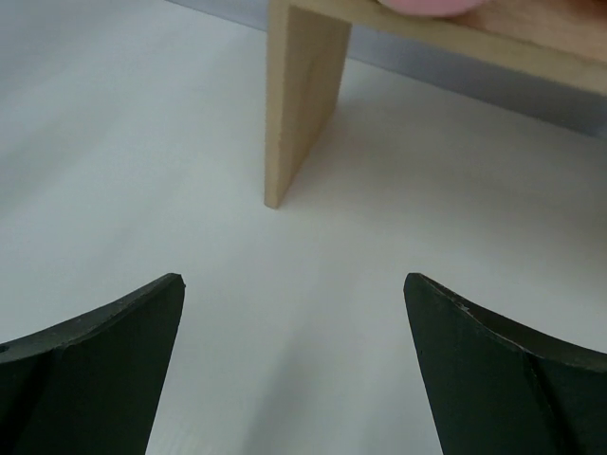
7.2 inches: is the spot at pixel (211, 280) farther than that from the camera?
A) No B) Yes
B)

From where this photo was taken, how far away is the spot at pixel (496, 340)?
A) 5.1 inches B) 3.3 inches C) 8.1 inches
B)

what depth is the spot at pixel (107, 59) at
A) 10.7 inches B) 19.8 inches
B)

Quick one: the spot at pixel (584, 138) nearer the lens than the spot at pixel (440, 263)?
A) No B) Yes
A)

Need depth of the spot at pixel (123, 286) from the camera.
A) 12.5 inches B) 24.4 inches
A)

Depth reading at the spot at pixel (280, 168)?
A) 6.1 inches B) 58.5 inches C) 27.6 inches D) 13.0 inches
D)

